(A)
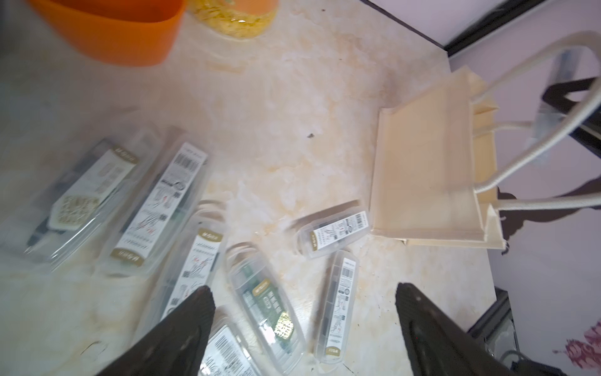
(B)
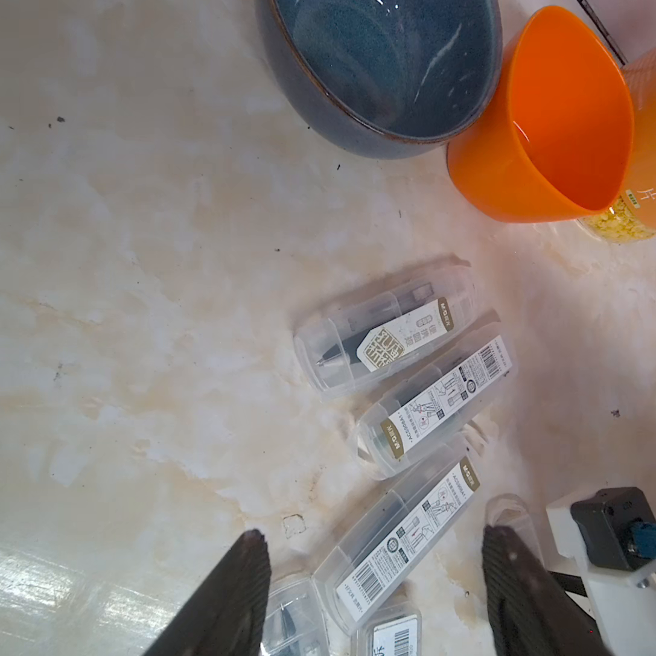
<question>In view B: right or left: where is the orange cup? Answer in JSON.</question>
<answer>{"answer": "right"}</answer>
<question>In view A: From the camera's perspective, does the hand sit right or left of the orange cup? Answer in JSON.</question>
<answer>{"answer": "right"}</answer>
